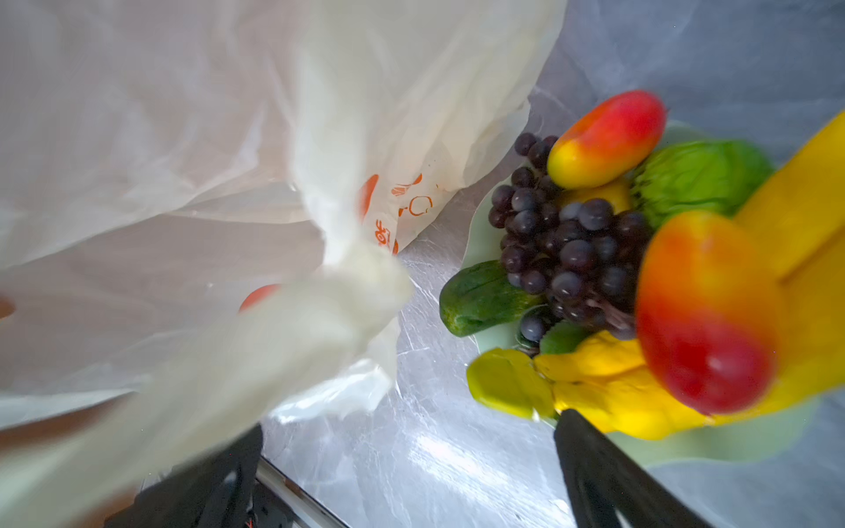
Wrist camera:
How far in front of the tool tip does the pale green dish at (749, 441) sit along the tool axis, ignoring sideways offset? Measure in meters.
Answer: Approximately 0.041 m
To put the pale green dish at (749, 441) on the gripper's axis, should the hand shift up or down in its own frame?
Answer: Down
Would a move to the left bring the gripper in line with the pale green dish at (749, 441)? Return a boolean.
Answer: False
